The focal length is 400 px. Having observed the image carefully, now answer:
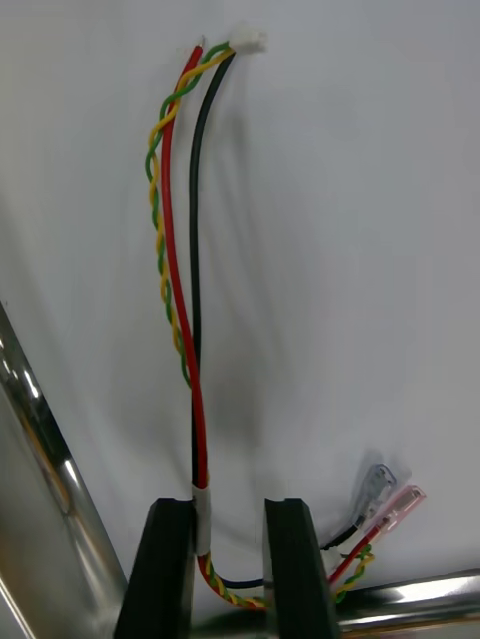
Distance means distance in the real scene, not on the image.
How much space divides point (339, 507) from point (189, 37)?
0.449ft

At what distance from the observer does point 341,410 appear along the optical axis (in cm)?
11.5

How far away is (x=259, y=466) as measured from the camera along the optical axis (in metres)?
0.122

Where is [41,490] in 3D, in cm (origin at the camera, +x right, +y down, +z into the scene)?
(-5.6, 5.0, 11.5)

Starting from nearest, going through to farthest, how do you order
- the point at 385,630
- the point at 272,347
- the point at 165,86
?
1. the point at 165,86
2. the point at 272,347
3. the point at 385,630

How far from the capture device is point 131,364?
111 mm

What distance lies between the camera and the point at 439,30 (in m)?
0.084

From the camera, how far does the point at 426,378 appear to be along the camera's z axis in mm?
111

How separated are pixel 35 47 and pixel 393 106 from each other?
0.081 meters

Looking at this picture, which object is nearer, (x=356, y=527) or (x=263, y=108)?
(x=263, y=108)

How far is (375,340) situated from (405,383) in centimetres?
1.7

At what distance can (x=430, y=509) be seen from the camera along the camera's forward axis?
0.126 m

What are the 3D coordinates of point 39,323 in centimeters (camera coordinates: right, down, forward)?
(-5.3, 0.1, 10.8)

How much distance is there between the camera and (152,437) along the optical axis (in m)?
0.119

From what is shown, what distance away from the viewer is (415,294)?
10.3 centimetres

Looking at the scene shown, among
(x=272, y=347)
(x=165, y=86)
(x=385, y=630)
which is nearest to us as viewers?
(x=165, y=86)

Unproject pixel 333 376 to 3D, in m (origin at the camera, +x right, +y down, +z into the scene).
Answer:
(0.029, 0.016, 0.111)

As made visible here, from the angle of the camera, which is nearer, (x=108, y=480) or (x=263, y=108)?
(x=263, y=108)

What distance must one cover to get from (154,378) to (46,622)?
76 mm

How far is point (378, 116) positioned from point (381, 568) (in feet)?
0.466

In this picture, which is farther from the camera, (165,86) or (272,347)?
(272,347)

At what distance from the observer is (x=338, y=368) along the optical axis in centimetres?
11.1

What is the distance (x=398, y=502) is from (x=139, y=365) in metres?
0.093
